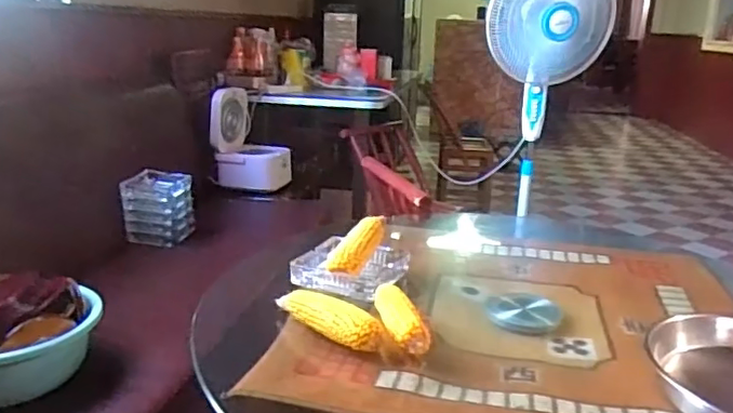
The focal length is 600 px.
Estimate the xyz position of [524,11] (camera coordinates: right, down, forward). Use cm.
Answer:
(56.4, -69.5, 215.5)

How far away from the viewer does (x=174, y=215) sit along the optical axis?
1.66 meters

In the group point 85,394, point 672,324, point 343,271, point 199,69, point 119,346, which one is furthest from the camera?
point 199,69

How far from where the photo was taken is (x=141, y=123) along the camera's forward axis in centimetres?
183.3

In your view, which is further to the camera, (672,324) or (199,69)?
(199,69)

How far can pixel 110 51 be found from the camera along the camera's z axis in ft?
5.70

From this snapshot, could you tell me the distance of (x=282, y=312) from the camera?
2.855ft

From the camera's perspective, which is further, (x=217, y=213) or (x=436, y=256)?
(x=217, y=213)

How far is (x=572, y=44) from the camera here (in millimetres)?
2260

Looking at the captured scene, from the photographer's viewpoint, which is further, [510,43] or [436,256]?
[510,43]

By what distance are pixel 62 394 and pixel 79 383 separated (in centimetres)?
3.9

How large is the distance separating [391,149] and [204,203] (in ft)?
2.90

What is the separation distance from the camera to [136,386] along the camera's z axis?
42.61 inches

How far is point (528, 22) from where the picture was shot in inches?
85.49

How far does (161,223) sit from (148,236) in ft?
0.23

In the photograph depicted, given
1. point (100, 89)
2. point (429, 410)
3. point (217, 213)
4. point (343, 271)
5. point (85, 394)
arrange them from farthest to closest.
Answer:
point (217, 213) > point (100, 89) > point (85, 394) > point (343, 271) > point (429, 410)

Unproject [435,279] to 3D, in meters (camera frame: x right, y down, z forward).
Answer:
(0.114, 0.121, 1.007)

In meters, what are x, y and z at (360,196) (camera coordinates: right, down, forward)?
(-0.027, -0.046, 2.732)

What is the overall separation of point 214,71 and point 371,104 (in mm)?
626

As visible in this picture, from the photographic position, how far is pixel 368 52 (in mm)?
2721

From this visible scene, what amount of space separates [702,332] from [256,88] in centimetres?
198.3

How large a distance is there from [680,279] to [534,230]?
1.49 meters

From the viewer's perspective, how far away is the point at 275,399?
2.216ft
